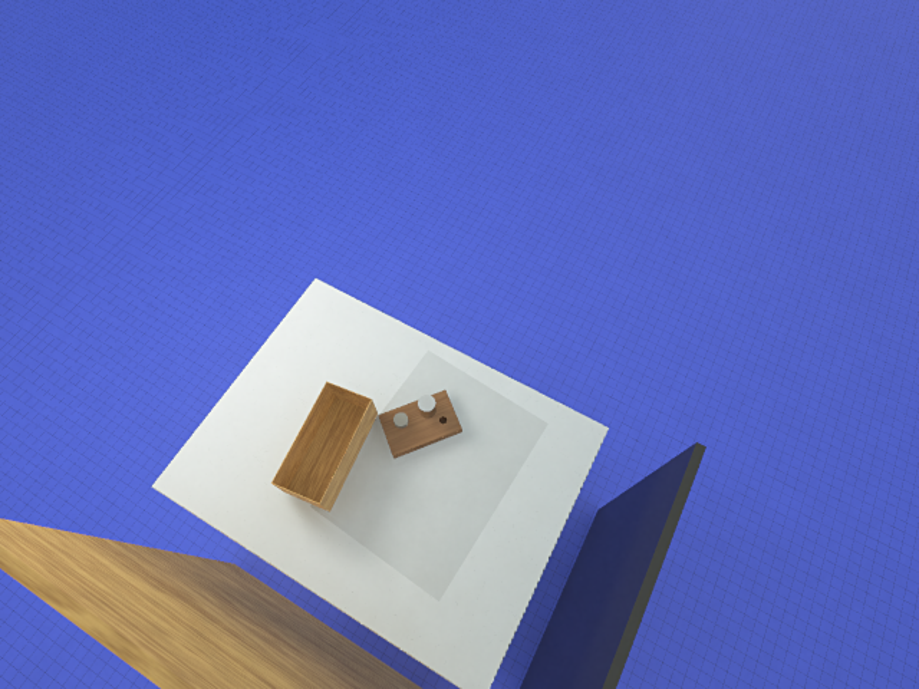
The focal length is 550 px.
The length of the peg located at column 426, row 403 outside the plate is 4.7 cm.
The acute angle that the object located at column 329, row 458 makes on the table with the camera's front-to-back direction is 21°.
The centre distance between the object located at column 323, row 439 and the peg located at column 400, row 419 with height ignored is 15.8 cm.
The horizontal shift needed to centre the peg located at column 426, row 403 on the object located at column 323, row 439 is 21.9 cm.
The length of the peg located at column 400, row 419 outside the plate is 1.7 cm.
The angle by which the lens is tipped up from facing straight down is 25°.
